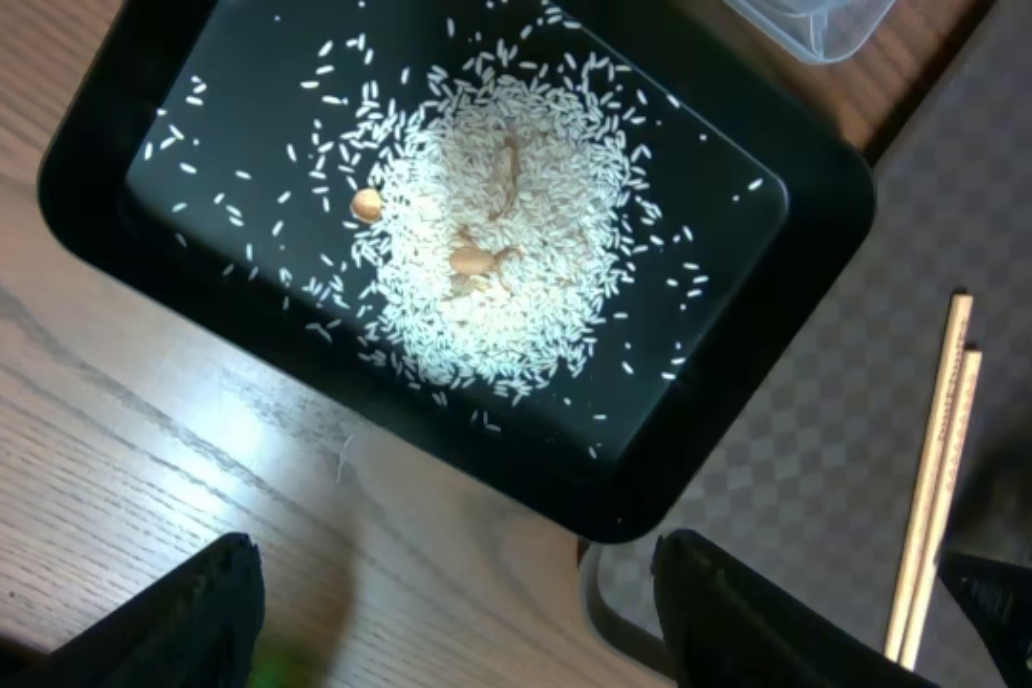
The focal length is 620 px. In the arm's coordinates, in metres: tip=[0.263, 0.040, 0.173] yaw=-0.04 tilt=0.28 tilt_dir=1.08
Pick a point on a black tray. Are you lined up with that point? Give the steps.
Black tray: pixel (774, 241)
Going straight down, the gripper lands at: (398, 337)
Error right in the image: about 0.169 m
Error up in the image: about 0.044 m
Image right, in the arm's axes = (cos(yaw), sin(yaw)) = (cos(-0.04), sin(-0.04)) = (0.999, -0.040)
Image up, in the arm's axes = (-sin(yaw), cos(yaw)) = (0.040, 0.999)
Move = error right * image right + error up * image up = 0.169 * (0.999, -0.040) + 0.044 * (0.040, 0.999) = (0.171, 0.037) m
Target = tip + move = (0.263, 0.040) + (0.171, 0.037) = (0.434, 0.077) m
Length of the move = sqrt(0.171^2 + 0.037^2) = 0.175 m
Lined up (within 0.02 m)? 0.175 >= 0.02, so no
